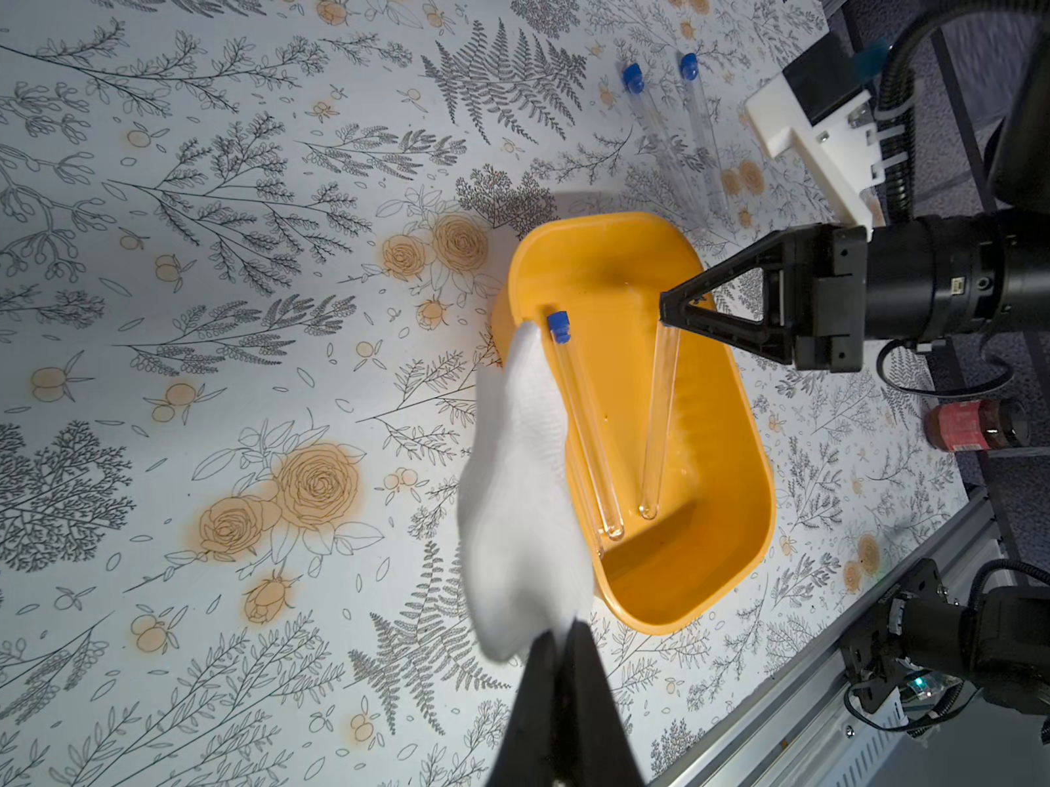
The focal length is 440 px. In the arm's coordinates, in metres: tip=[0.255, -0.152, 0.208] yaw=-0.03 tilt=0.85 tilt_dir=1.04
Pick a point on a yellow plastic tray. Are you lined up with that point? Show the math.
Yellow plastic tray: at (596, 266)
Going straight down, the gripper lands at: (399, 562)
Gap right in the image: about 0.128 m
Gap up in the image: about 0.200 m
Image right, in the arm's axes = (cos(yaw), sin(yaw)) = (cos(-0.03), sin(-0.03)) = (1.000, -0.030)
Image up, in the arm's axes = (-sin(yaw), cos(yaw)) = (0.030, 1.000)
Move = gap right * image right + gap up * image up = 0.128 * (1.000, -0.030) + 0.200 * (0.030, 1.000) = (0.134, 0.196) m
Goal = tip + move = (0.255, -0.152) + (0.134, 0.196) = (0.389, 0.044) m
Distance to move = sqrt(0.134^2 + 0.196^2) = 0.237 m
Lined up (within 0.02 m)? 0.237 >= 0.02, so no
